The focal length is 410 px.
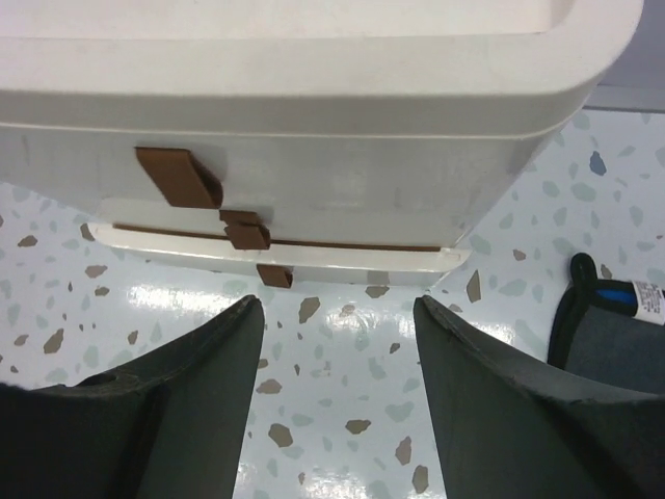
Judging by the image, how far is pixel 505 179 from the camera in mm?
148

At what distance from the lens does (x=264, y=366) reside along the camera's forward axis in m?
0.336

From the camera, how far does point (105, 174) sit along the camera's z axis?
0.175 metres

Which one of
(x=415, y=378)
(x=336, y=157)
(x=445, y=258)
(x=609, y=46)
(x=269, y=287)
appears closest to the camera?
(x=609, y=46)

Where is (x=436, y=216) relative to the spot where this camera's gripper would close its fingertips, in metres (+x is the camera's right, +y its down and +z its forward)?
(0.048, -0.037, 0.048)

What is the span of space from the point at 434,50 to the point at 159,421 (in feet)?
0.327

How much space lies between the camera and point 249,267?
1.091ft

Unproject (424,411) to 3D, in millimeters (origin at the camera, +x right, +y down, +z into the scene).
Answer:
(65, 121, 318)

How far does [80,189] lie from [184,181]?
0.087 metres

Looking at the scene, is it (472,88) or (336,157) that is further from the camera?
(336,157)

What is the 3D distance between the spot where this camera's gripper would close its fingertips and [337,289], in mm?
194

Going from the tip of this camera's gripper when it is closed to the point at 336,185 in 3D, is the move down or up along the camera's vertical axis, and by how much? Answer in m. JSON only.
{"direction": "up", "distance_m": 0.046}

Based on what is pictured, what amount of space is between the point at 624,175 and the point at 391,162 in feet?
0.980

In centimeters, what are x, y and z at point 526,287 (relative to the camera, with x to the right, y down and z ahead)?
(14.9, 2.5, 32.8)

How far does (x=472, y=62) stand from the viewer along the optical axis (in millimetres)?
98

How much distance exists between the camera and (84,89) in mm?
109

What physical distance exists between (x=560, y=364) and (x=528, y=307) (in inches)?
1.89

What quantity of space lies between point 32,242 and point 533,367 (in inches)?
17.44

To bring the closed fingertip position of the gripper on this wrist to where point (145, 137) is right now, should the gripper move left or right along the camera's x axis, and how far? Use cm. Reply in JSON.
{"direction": "left", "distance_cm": 6.3}

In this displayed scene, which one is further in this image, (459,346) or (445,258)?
(445,258)

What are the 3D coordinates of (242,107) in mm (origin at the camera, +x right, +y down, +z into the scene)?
(-26, -40, 110)

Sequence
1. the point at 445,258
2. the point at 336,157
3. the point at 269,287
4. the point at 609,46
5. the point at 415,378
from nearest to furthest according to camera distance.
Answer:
the point at 609,46 → the point at 336,157 → the point at 445,258 → the point at 415,378 → the point at 269,287

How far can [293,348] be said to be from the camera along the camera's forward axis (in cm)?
33.7

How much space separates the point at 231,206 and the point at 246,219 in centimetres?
1.4

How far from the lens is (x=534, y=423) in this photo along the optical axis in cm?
5.8

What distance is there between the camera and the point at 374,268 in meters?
0.273
